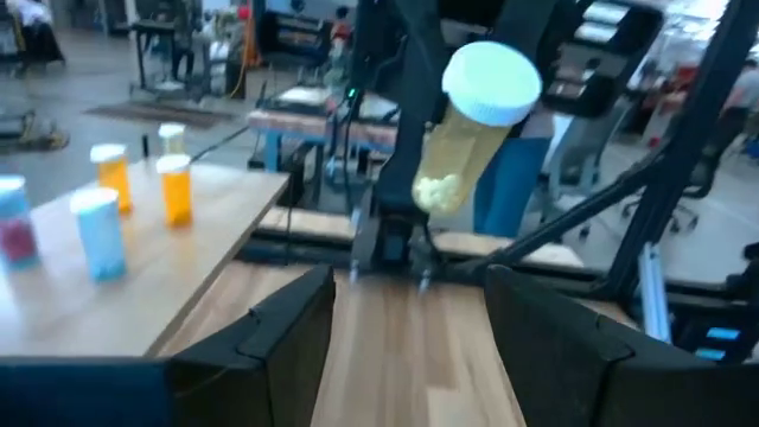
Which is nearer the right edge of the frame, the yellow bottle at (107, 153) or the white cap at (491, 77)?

the white cap

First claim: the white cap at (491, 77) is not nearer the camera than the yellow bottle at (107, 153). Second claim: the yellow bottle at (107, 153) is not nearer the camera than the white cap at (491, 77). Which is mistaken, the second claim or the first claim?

the first claim

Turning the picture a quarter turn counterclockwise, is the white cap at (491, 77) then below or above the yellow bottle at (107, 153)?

above

